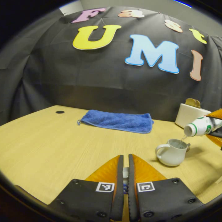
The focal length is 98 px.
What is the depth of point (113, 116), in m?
0.516
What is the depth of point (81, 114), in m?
0.574
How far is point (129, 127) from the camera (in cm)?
47.2
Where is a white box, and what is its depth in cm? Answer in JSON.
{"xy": [190, 115], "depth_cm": 52.5}
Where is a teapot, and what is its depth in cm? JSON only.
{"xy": [171, 152], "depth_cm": 22.7}
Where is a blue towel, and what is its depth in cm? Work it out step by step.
Position in the image: (117, 121)
Edges: (80, 119), (152, 124)
Size in the image = √((152 - 80)² + (124 - 119)²) = 72 px
Physical size ≈ 37.3 cm
Depth = focal length × physical size / size in the image = 98 × 37.3 / 72 = 50.8 cm
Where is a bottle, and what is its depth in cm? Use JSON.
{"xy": [201, 126], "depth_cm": 21.4}
